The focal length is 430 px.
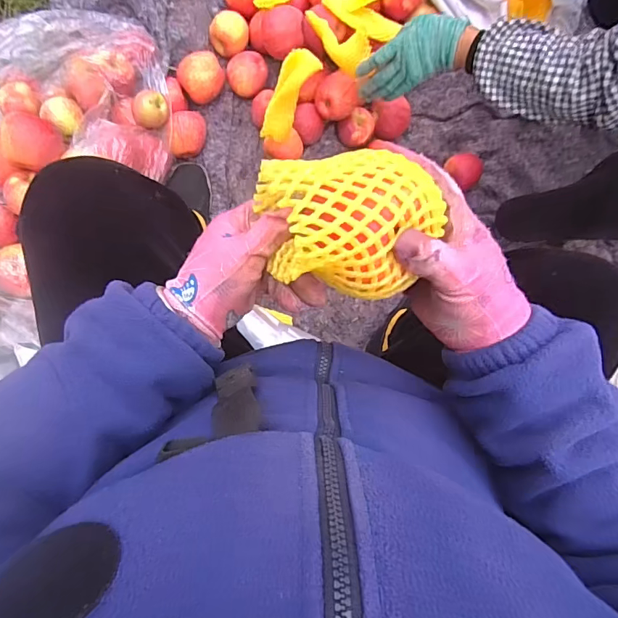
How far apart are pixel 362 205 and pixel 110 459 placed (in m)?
0.222

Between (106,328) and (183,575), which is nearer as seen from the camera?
(183,575)

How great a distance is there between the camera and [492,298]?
285 mm

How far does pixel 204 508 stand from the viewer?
17.3 cm

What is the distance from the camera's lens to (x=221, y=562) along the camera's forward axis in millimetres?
154

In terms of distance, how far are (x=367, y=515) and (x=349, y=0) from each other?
0.856m

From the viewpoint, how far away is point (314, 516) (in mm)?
171

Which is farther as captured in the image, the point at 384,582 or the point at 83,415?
the point at 83,415

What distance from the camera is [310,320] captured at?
2.751 ft

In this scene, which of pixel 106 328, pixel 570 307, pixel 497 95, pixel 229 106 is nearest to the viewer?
pixel 106 328

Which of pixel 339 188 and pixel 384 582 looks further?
pixel 339 188

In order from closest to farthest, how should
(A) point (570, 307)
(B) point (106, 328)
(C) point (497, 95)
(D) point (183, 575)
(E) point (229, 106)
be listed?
(D) point (183, 575) < (B) point (106, 328) < (A) point (570, 307) < (C) point (497, 95) < (E) point (229, 106)

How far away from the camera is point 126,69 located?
2.518 feet

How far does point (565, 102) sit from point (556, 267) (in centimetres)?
25.9

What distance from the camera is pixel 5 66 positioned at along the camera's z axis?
68.3cm

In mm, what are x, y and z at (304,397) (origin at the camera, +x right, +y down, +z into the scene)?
(-4, 62, 297)

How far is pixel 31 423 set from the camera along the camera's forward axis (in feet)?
0.840

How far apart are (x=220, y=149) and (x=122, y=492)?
78.8 centimetres

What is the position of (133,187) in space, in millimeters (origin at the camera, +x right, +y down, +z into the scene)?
(-184, -126, 441)

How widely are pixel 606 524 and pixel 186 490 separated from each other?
0.262 metres

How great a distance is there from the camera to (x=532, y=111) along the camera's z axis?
62.8cm

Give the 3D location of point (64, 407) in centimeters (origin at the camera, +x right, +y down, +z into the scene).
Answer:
(-15.7, 6.3, 26.1)

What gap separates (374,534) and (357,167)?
0.628ft
